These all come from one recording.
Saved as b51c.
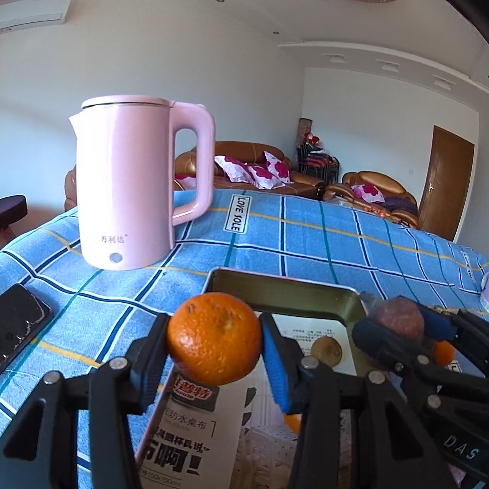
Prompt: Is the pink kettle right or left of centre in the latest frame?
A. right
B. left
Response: B.

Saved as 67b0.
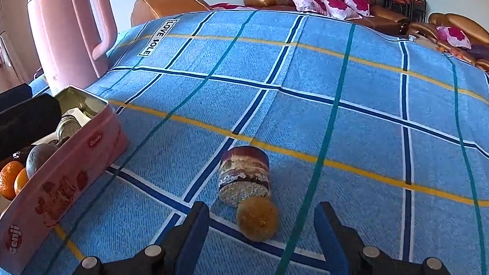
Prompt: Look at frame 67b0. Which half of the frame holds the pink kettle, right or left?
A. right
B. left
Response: B.

